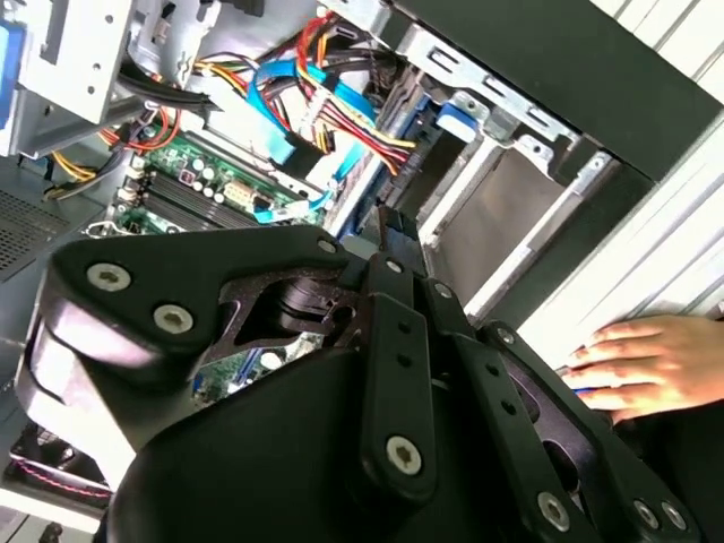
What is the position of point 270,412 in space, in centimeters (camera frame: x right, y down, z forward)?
(-1.4, 2.2, 7.0)

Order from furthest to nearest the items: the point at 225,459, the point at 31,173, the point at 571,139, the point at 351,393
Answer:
the point at 31,173
the point at 571,139
the point at 351,393
the point at 225,459

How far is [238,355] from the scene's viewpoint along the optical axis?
0.451 metres

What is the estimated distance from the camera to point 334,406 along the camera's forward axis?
77mm

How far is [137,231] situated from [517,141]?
311mm

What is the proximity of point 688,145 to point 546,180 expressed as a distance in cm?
8.0

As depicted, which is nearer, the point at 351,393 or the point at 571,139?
the point at 351,393

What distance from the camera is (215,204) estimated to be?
0.361m

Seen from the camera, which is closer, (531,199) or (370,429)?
(370,429)

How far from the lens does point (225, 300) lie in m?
0.090

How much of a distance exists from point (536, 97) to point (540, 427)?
4.98 inches

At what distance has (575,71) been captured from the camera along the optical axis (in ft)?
0.552

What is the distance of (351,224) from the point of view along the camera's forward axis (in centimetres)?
22.9

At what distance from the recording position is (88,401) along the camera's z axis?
0.221 feet

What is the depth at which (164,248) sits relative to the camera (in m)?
0.084

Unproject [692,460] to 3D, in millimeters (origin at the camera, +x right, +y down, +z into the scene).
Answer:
(400, 231, 533)

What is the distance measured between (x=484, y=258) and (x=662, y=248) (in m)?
0.214

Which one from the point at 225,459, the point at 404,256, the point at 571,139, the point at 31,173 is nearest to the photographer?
the point at 225,459

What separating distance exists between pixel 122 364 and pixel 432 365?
6.9cm

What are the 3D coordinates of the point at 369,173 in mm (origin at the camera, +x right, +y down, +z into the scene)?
(4, -46, 217)

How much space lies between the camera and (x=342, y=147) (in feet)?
1.132

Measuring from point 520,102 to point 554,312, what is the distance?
1.000ft

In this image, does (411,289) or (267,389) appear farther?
(411,289)
